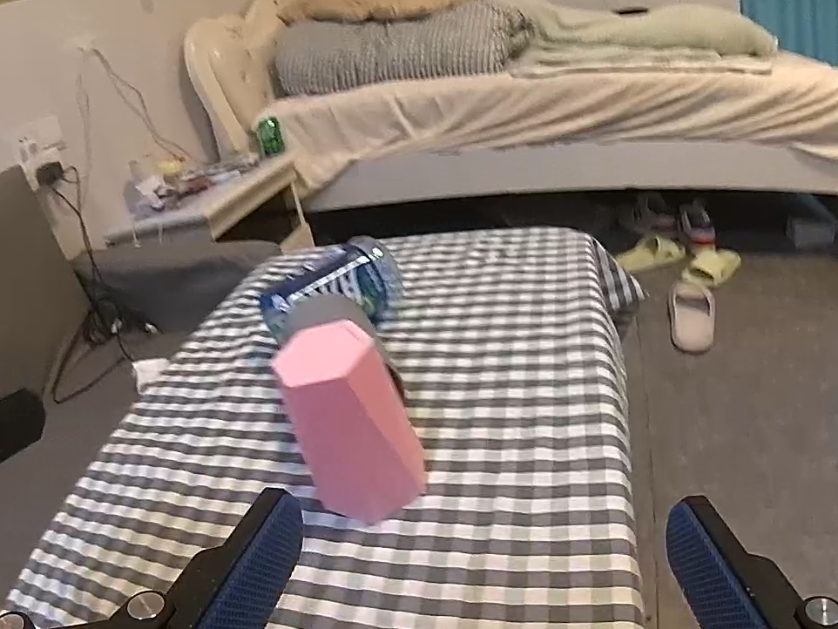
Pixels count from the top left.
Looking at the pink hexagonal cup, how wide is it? Around 57 mm across.
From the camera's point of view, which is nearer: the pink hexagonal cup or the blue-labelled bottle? The pink hexagonal cup, it seems.
